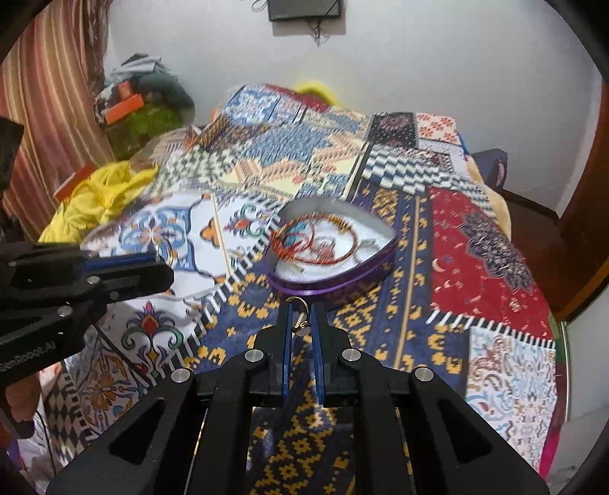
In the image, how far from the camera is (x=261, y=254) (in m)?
0.21

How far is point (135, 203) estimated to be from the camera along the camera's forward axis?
32.2 cm

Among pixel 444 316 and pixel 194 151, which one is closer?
pixel 444 316

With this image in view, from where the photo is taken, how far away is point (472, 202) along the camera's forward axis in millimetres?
248

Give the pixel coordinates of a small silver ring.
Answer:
[301, 318]

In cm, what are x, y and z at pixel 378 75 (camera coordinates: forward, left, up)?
(96.4, -44.9, 96.2)

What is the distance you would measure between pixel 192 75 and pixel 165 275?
1.77 metres

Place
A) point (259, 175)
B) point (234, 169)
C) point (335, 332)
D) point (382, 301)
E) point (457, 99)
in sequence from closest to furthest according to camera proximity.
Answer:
point (335, 332) → point (382, 301) → point (259, 175) → point (234, 169) → point (457, 99)

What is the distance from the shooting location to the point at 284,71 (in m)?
1.09

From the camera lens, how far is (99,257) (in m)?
0.10

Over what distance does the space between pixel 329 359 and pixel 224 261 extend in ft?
0.50

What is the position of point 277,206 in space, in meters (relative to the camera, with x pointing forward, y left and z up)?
(0.253, 0.021, 0.050)

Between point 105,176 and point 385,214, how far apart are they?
72.1cm

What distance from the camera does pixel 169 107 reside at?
50.49 inches

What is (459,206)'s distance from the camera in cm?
23.0

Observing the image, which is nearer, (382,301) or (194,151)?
(382,301)

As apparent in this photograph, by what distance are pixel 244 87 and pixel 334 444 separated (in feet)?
2.52

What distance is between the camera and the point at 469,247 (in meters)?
0.18
